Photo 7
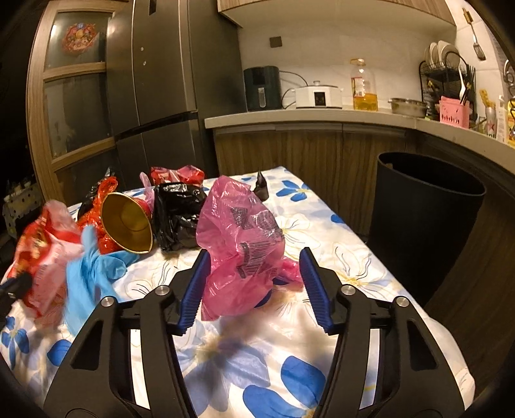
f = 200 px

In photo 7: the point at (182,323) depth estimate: 2.4 inches.
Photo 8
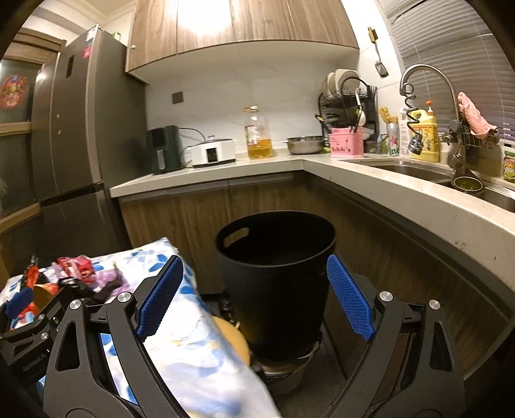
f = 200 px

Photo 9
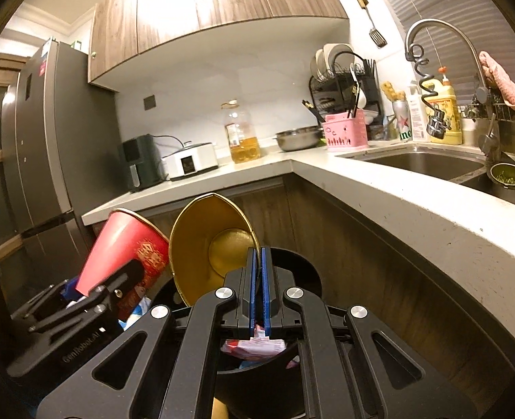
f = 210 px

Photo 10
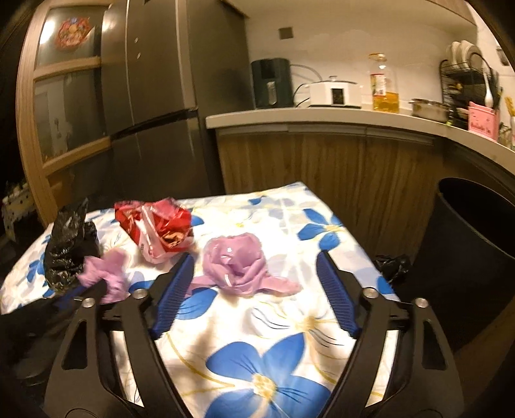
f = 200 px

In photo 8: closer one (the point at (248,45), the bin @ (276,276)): The bin @ (276,276).
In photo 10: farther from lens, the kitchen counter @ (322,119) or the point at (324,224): The kitchen counter @ (322,119).
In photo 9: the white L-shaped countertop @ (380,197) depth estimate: 8.2 inches.
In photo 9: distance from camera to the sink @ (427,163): 19.7 inches.
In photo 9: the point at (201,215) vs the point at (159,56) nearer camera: The point at (201,215).
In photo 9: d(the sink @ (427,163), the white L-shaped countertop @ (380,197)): 21.0 inches.
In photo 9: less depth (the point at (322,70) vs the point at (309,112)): The point at (322,70).
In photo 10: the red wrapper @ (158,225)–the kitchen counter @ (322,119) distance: 24.8 inches.
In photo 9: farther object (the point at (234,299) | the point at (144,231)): The point at (144,231).
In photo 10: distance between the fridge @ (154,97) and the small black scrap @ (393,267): 45.4 inches.
